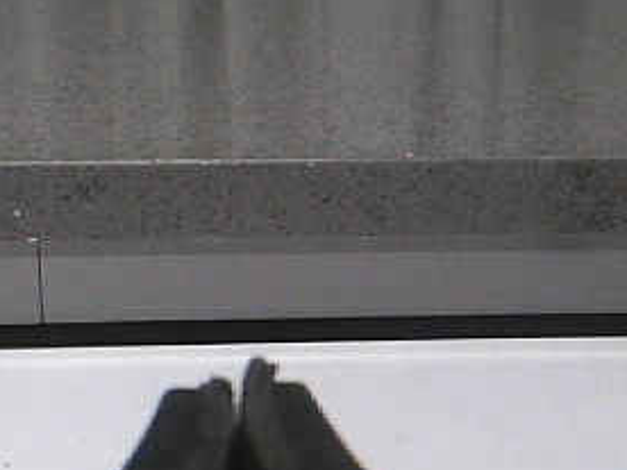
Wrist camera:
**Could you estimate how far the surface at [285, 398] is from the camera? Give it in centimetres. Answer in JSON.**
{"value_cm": 11.6}

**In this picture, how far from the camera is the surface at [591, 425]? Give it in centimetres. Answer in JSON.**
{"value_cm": 49.3}

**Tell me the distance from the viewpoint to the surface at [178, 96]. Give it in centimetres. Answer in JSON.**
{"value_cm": 60.1}

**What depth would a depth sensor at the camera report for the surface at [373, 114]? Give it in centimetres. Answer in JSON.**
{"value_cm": 57.8}

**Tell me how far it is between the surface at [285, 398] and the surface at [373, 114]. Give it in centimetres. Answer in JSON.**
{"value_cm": 47.0}

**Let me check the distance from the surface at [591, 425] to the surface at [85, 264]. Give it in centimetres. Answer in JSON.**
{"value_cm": 23.8}

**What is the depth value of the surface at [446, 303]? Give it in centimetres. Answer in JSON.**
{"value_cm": 55.7}

